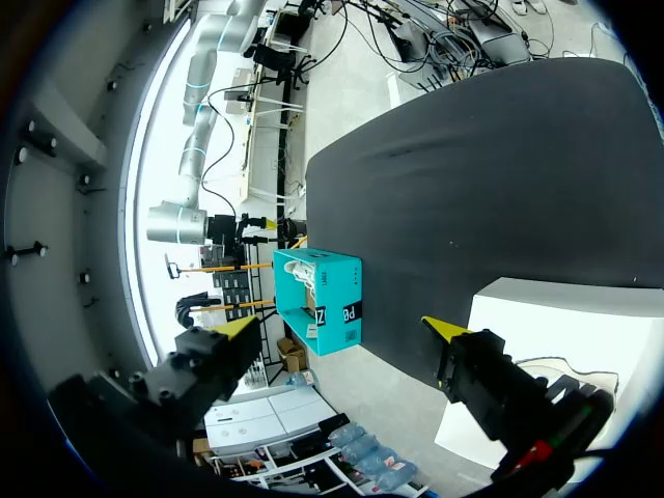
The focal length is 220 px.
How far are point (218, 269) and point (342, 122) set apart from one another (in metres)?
2.13

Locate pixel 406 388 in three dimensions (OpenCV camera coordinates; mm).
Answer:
(544, 1211, 1439)

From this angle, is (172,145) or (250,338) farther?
(172,145)

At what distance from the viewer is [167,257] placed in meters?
1.91

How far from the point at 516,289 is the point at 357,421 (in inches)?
111.38

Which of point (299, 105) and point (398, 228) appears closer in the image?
point (398, 228)

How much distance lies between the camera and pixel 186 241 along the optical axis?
1.535ft

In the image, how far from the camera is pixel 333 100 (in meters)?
2.15

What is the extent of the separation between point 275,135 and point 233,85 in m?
1.28

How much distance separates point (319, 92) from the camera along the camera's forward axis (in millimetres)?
2424

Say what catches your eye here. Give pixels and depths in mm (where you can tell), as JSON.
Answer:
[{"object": "teal shoebox", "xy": [330, 301], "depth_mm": 588}, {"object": "white shoebox", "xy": [560, 311]}]

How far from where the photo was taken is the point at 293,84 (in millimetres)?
3100

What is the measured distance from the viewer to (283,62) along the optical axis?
7.607 feet

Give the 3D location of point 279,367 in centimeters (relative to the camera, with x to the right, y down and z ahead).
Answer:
(-109.0, 228.4, 336.3)

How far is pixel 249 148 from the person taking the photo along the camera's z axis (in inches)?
98.21

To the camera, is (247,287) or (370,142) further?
(247,287)

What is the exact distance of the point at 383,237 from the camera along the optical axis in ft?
1.85

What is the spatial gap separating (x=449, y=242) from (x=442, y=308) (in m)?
0.14
